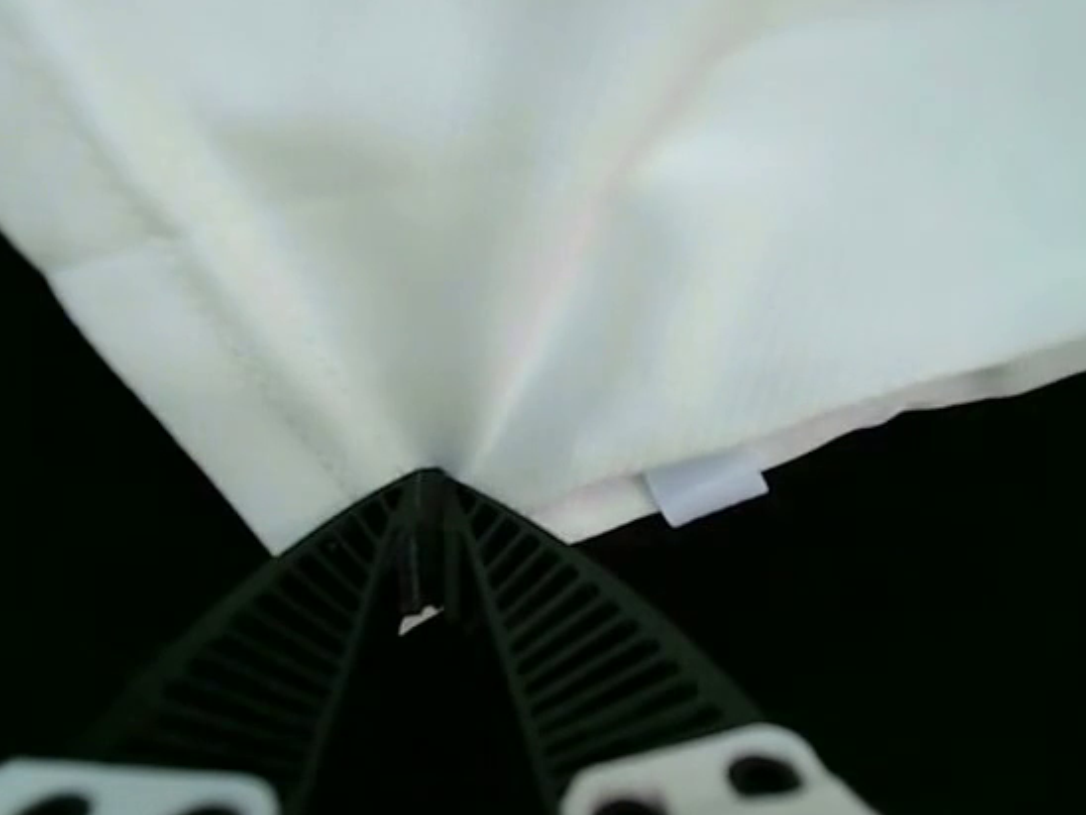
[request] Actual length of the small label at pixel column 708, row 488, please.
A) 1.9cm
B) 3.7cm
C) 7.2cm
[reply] A) 1.9cm
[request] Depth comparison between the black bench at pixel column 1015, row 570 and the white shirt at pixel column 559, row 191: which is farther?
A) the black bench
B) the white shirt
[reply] A) the black bench
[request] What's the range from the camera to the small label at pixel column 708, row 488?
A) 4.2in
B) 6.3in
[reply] B) 6.3in
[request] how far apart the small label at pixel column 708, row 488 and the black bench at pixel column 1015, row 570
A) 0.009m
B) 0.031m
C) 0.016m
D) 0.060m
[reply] D) 0.060m
